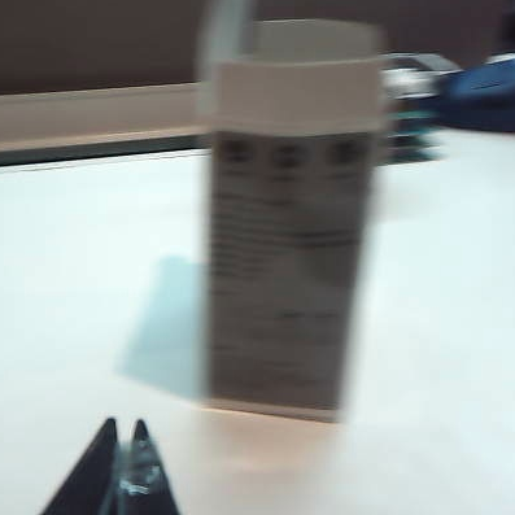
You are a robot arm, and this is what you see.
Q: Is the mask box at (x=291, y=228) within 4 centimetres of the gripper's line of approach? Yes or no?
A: no
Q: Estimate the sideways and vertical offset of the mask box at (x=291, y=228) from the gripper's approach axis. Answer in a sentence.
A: Aligning the claw with the mask box at (x=291, y=228) in gripper coordinates takes 0.057 metres right and 0.059 metres down.
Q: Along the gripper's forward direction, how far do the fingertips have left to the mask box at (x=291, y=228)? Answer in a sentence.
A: The axial distance from the jaws to the mask box at (x=291, y=228) is 0.164 metres.
